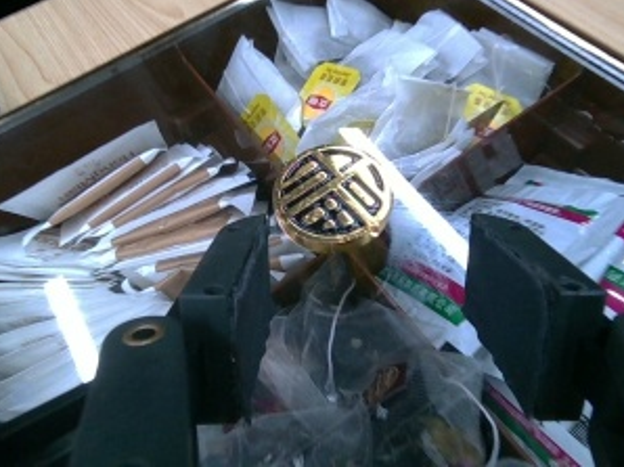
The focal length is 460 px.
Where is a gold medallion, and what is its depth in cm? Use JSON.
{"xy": [331, 193], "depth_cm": 13.2}
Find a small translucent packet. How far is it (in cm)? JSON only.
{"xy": [357, 19], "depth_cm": 22.4}
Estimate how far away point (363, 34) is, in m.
0.22
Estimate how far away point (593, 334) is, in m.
0.07
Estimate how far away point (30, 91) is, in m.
0.28
